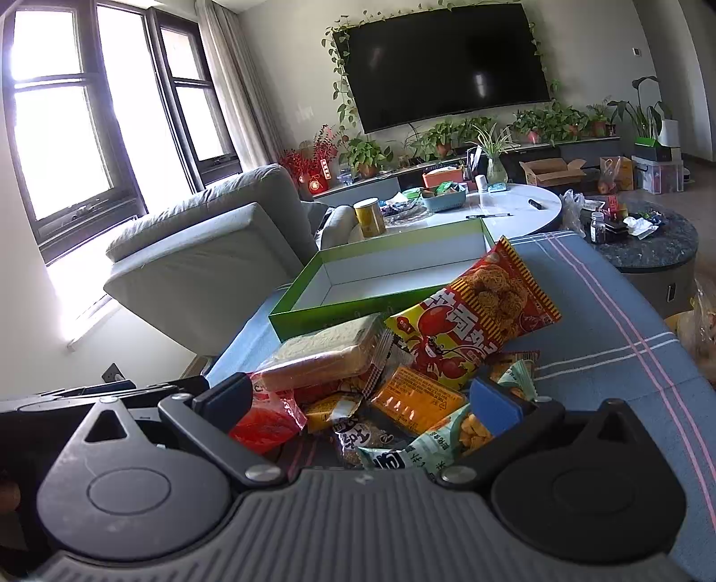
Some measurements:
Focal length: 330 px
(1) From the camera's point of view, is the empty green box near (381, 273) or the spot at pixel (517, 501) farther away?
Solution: The empty green box near (381, 273) is deeper.
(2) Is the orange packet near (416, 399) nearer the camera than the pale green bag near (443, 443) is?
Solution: no
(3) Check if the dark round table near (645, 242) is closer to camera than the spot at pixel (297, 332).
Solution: no
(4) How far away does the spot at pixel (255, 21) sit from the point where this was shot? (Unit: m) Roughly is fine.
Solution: The depth is 2.00m.
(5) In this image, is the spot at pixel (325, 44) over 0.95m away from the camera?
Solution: yes
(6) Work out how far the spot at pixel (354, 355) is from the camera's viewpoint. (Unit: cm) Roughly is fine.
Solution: Its depth is about 27cm.
